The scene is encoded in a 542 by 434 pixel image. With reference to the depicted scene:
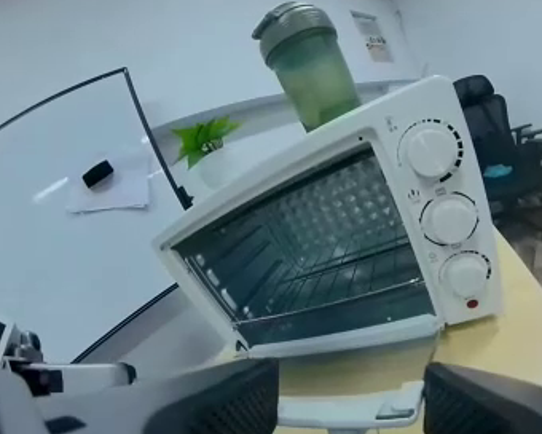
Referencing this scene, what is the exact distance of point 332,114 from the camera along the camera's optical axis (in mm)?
241

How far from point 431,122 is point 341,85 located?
4.51 inches

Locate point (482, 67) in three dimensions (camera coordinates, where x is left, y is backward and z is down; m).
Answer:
(-2.065, -1.695, -1.720)

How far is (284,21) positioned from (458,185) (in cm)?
23.7

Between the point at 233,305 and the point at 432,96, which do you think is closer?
the point at 432,96

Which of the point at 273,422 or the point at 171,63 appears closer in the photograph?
the point at 273,422

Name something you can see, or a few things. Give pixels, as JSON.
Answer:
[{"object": "handle", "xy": [345, 406]}]

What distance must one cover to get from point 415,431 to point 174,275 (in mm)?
378

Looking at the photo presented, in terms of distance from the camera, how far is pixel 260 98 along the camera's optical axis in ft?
4.650

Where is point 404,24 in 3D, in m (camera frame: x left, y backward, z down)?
(-1.393, -2.228, -2.429)

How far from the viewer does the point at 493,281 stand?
0.161m

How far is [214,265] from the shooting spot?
0.416m

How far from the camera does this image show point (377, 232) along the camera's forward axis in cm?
45.7

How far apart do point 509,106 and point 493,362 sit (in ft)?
9.736

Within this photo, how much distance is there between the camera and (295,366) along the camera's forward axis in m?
0.335

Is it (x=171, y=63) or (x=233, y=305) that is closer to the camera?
(x=233, y=305)

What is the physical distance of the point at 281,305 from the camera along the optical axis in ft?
1.582

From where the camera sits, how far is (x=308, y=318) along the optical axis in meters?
0.311
